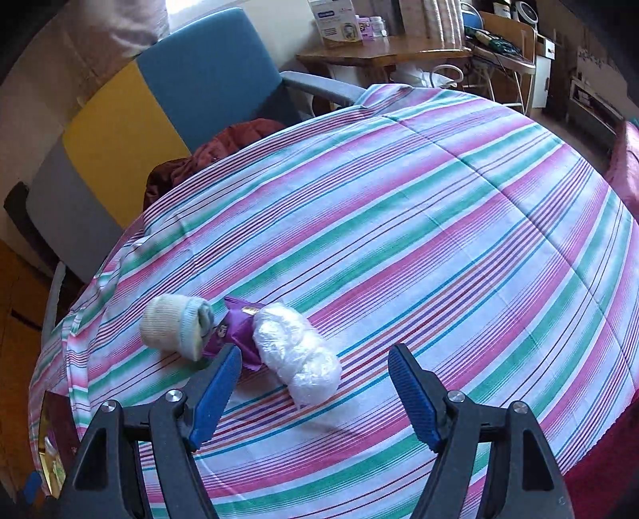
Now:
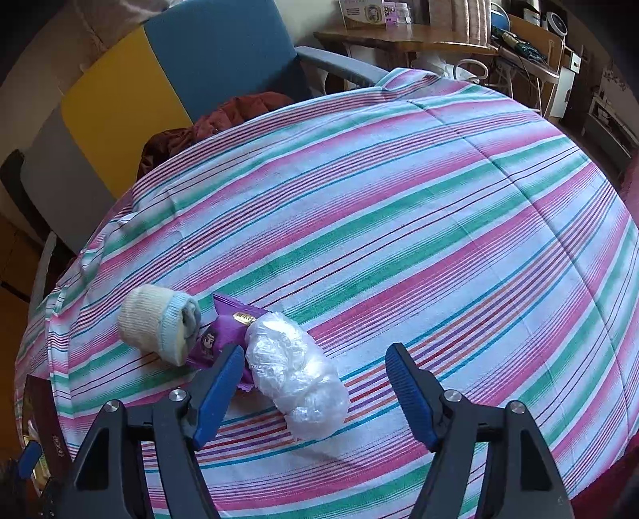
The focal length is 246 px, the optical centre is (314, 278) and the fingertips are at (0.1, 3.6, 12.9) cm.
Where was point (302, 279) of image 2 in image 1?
[298, 278]
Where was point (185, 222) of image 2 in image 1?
[195, 241]
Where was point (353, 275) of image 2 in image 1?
[340, 270]
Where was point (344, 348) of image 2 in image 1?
[337, 330]
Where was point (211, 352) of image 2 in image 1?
[224, 340]
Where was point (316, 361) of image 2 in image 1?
[311, 337]
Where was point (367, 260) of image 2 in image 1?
[351, 257]
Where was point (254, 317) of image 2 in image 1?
[259, 309]
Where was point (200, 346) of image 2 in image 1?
[214, 338]
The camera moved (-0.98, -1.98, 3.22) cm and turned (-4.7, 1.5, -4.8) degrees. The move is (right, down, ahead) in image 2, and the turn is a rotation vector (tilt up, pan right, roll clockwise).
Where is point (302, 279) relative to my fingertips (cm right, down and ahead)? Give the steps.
Same point in image 1: (298, 278)
Lens distortion: small
Corrected for the turn = (298, 278) rotated by (4.7, -1.5, 4.8) degrees = (292, 256)
Shift in y = 256 − 279 = -23 px
Pixels from centre = 256 − 278 = -22 px
Depth = (focal length × move down − pixels from centre × move ahead) ÷ shift = (246 × (-1.98) − (-22) × 3.22) ÷ (-23) = (-487.08 − (-70.84)) ÷ (-23) = -416.24 ÷ (-23) = 18.1 cm
Right of the camera = (x − centre x) × depth ÷ focal length = (302 − 314) × 18.1 ÷ 246 = -0.9 cm
Down from the camera = (y − centre y) × depth ÷ focal length = (279 − 278) × 18.1 ÷ 246 = 0.1 cm
From the fingertips = (right, down, depth) − fingertips = (-0.9, 0.1, 18.1) − (0.1, 3.6, 12.9) = (-1.0, -3.5, 5.2) cm
Would closing now pinch that exact spot? no
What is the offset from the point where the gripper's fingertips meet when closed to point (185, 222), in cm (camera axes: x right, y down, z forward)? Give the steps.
Same point in image 1: (195, 241)
Lens distortion: too large to triangulate
Estimated depth ≈ 23.8 cm
Right of the camera ≈ -14.1 cm
Down from the camera ≈ -6.2 cm
From the fingertips = (right, down, depth) − fingertips = (-14.1, -6.2, 23.8) − (0.1, 3.6, 12.9) = (-14.2, -9.8, 10.9) cm
Would closing now pinch that exact spot? no
